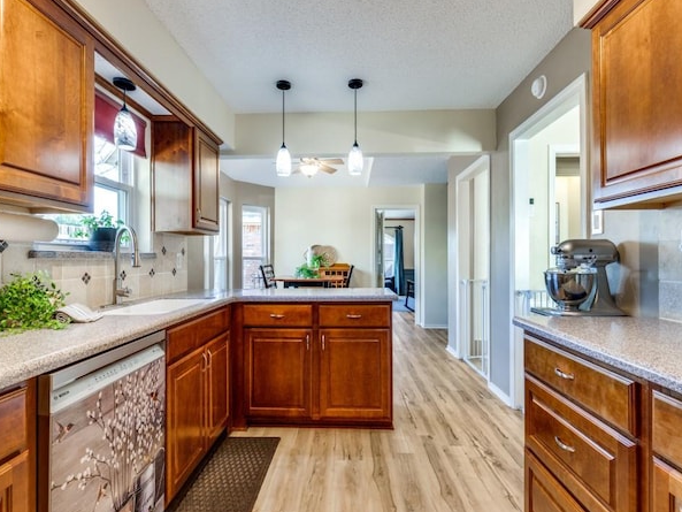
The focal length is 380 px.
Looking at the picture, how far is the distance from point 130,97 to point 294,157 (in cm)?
139

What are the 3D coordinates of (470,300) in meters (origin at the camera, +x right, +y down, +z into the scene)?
(1.50, 0.52, 4.43)

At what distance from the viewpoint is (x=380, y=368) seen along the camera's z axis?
259cm

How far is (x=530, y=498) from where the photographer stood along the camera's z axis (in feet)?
5.34

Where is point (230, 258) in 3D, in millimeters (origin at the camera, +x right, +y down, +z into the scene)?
(-1776, 33, 6085)

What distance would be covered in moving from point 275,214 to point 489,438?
18.2 ft

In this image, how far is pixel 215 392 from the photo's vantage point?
2257mm

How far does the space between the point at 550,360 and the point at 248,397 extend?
1939mm

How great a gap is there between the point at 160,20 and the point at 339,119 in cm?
158

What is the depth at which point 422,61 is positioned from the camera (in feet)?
8.17

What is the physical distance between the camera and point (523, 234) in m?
2.92

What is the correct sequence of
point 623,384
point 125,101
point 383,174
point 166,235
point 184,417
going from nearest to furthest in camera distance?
point 623,384 < point 184,417 < point 125,101 < point 166,235 < point 383,174

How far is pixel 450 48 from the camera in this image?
2347mm

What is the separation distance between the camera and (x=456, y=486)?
6.58 ft

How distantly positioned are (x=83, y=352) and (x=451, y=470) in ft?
6.41

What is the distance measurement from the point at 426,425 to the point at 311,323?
3.60 feet

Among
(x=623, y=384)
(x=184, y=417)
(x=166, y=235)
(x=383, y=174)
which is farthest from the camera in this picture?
(x=383, y=174)

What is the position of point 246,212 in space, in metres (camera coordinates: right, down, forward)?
(-1.70, -0.79, 6.82)

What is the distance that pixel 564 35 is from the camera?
2.22 m

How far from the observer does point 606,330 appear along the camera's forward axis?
4.63 feet

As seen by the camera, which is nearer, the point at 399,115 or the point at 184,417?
the point at 184,417

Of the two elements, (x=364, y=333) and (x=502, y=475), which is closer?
(x=502, y=475)

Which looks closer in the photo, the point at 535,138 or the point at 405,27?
the point at 405,27
